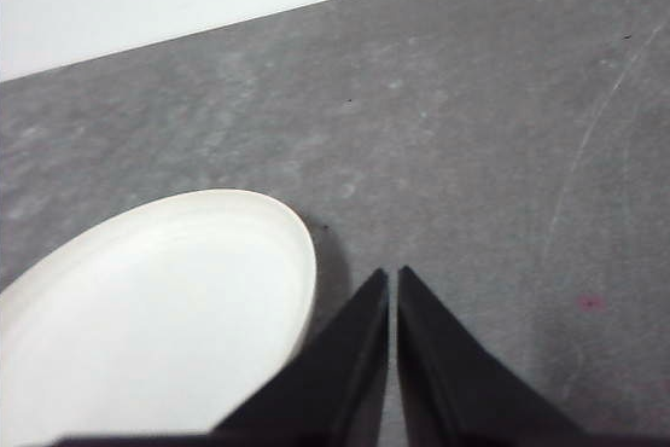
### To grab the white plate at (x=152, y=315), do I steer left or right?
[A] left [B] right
[A] left

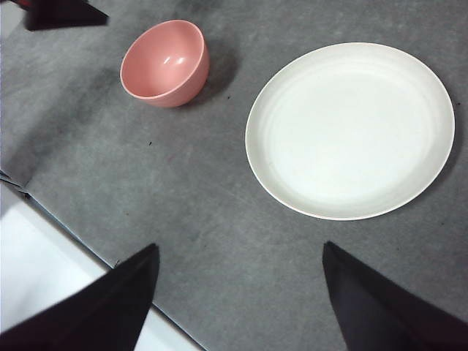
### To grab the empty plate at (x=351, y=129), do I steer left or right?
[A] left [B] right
[B] right

